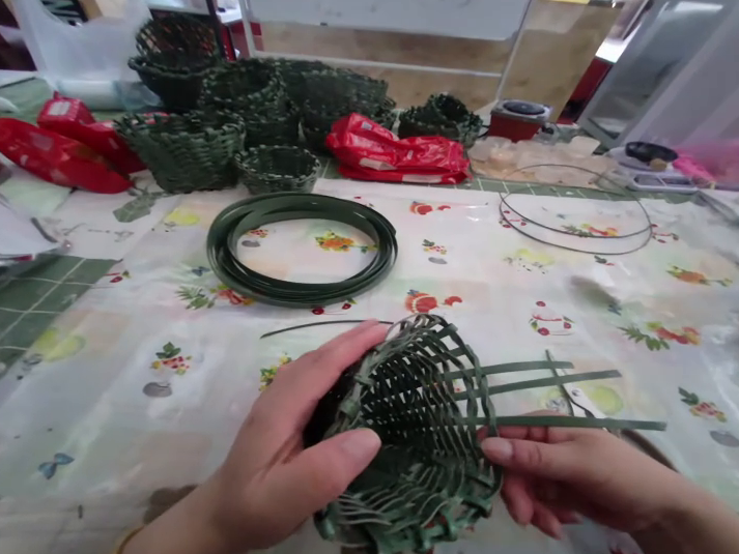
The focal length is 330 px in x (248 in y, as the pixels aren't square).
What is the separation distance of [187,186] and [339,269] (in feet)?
1.012

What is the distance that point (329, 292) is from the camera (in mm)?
370

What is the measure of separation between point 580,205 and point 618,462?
57.7 centimetres

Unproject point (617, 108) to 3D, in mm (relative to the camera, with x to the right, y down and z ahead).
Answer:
(1303, -1171, 1776)

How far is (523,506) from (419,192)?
553 millimetres

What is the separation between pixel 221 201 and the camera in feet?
1.667

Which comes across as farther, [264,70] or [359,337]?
[264,70]

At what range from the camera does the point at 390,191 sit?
1.899 ft

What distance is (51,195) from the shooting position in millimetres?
488

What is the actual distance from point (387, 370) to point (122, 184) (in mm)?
549

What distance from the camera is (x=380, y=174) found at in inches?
23.27

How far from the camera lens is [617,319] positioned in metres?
0.378

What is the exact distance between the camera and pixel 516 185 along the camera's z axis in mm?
640

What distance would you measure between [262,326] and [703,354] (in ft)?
1.586

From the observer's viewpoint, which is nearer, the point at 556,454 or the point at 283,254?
the point at 556,454

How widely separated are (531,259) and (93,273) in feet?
1.801

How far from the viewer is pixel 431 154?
23.56 inches

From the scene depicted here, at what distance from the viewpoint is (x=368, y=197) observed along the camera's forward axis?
0.553 metres

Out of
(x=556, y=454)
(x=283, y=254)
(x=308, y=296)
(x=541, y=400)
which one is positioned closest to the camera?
(x=556, y=454)

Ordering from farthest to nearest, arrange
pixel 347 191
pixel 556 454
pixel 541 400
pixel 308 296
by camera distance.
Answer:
pixel 347 191
pixel 308 296
pixel 541 400
pixel 556 454

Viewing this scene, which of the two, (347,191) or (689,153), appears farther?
(689,153)

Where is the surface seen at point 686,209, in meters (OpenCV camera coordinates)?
(0.595, -0.167, 0.616)

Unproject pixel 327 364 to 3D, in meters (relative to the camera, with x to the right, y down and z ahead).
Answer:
(-0.021, 0.059, 0.159)
